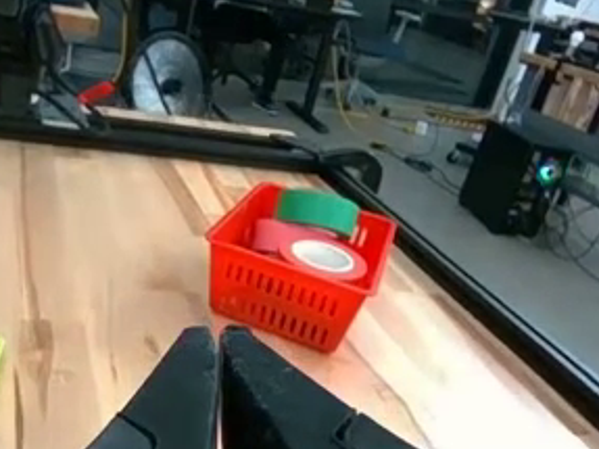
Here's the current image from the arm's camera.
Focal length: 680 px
Looking through the camera, the spot at (193, 414) is about 0.07 m away.
The spot at (583, 266) sits 3.34 m from the camera.
The direct distance between the spot at (468, 120) and the spot at (583, 266) works out to 1.33 m.
The distance from the camera to the spot at (468, 120) is 4.36 m.
The spot at (543, 53) is at a depth of 3.87 m.
The z-distance from the camera to the spot at (19, 92) is 0.69 m.
